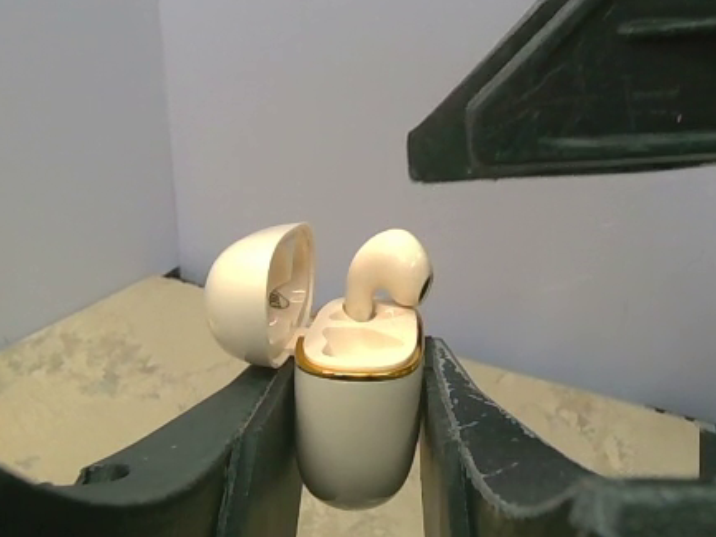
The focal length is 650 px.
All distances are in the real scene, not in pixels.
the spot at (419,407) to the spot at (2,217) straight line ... 0.695m
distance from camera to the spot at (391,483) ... 0.113m
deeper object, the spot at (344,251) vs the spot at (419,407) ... the spot at (344,251)
